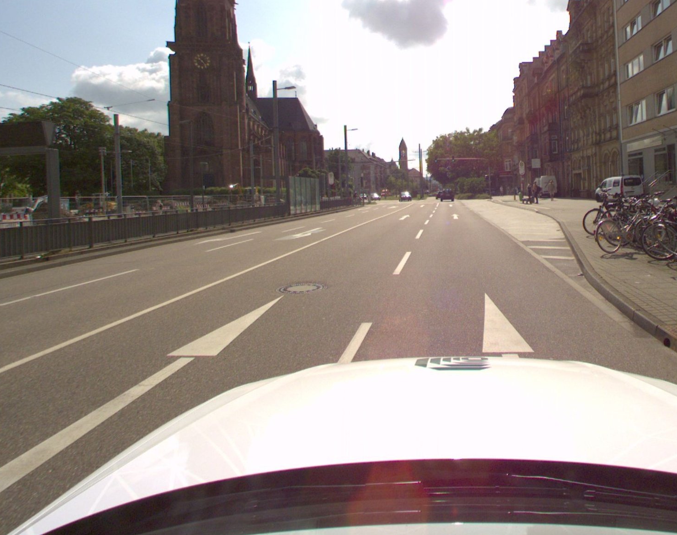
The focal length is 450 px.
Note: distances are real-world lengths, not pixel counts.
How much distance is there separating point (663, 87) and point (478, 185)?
43010 mm

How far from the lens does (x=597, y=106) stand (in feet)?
108

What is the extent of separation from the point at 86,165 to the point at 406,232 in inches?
3168

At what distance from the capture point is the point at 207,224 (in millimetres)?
21746

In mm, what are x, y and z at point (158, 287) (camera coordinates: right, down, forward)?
(-2891, 250, 8725)

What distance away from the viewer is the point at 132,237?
670 inches

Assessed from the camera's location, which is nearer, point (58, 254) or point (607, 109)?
point (58, 254)

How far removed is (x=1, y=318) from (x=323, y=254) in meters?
5.70

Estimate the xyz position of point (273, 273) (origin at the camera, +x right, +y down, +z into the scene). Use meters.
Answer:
(-1.10, 0.07, 9.13)

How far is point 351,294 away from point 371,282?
704 mm

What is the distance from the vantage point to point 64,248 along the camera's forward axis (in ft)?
47.8

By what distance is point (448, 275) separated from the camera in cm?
781

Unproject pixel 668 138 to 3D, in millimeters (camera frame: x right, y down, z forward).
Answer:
(19802, -7322, 22482)

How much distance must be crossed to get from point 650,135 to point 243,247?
26.2m

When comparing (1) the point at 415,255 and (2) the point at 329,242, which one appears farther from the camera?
(2) the point at 329,242

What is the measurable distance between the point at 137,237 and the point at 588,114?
35772 mm

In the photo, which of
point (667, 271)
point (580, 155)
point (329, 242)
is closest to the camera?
point (667, 271)

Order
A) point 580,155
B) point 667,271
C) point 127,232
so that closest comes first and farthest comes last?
1. point 667,271
2. point 127,232
3. point 580,155

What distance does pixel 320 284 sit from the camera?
307 inches

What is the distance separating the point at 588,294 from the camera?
5947 mm

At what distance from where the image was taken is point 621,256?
764 centimetres

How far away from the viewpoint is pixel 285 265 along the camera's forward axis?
9.88 m

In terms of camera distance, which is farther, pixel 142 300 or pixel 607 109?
pixel 607 109
